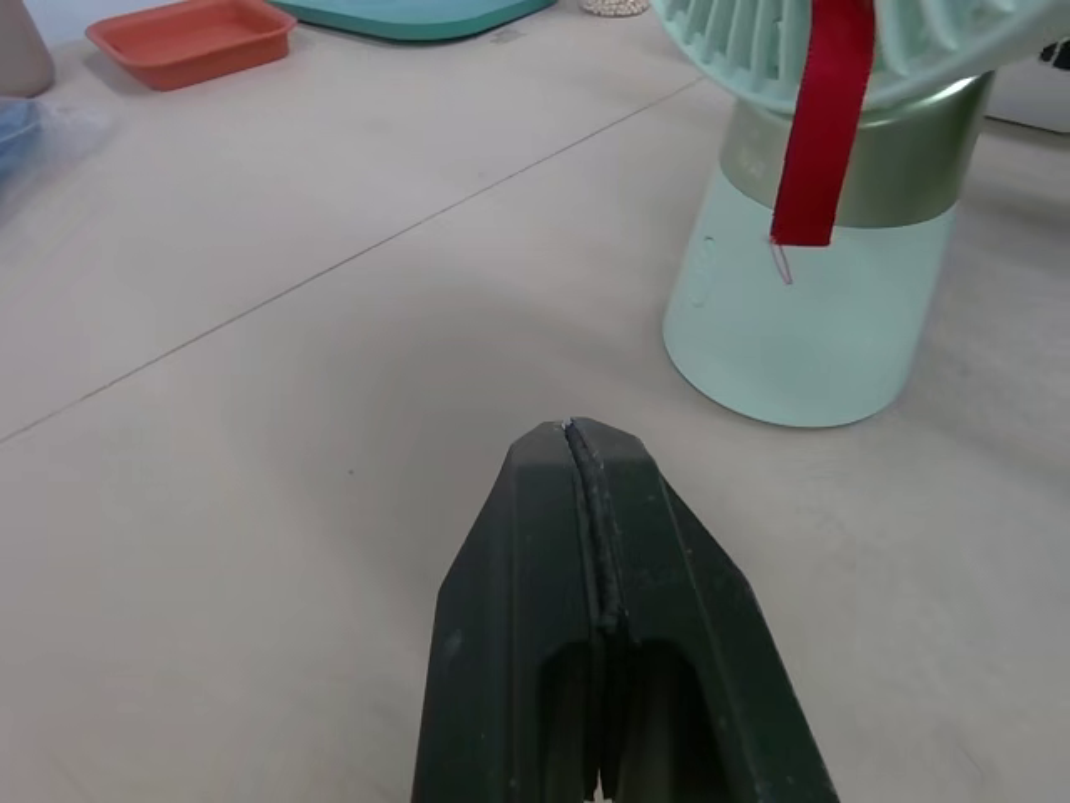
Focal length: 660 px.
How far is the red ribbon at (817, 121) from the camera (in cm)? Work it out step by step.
Actual span ~ 1.1 cm
Edges: (794, 117), (855, 128)
Span in the image = sqrt((855 - 794)**2 + (128 - 117)**2) = 62 px
Depth = focal length * actual span / span in the image = 660 * 1.1 / 62 = 11.7 cm
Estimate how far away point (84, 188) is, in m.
0.314
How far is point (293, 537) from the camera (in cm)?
16.9
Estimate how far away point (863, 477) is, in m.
0.180
